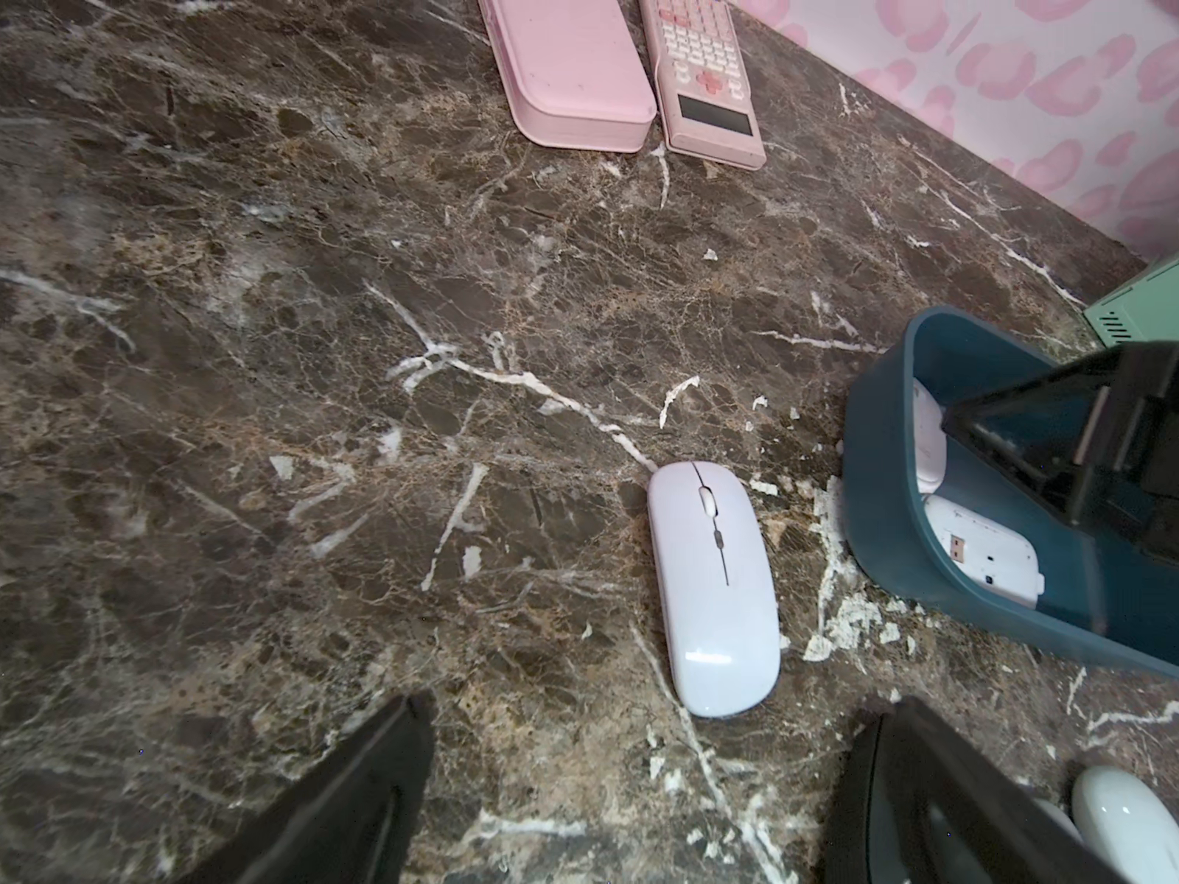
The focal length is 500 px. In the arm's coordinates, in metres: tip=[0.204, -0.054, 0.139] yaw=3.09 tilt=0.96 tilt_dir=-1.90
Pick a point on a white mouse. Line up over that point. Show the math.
White mouse: pixel (712, 560)
Where the gripper would land: (539, 702)
Gap right in the image ≈ 0.069 m
Gap up in the image ≈ 0.055 m
Image right, in the arm's axes = (cos(yaw), sin(yaw)) = (cos(3.09), sin(3.09)) = (-0.999, 0.052)
Image up, in the arm's axes = (-sin(yaw), cos(yaw)) = (-0.052, -0.999)
Move = gap right · image right + gap up · image up = 0.069 · (-0.999, 0.052) + 0.055 · (-0.052, -0.999) = (-0.072, -0.051) m
Target = tip + move = (0.204, -0.054) + (-0.072, -0.051) = (0.132, -0.105) m
Distance to move = √((-0.072)² + (-0.051)²) = 0.088 m
Lined up before moving (within 0.02 m)? 0.088 ≥ 0.02, so no
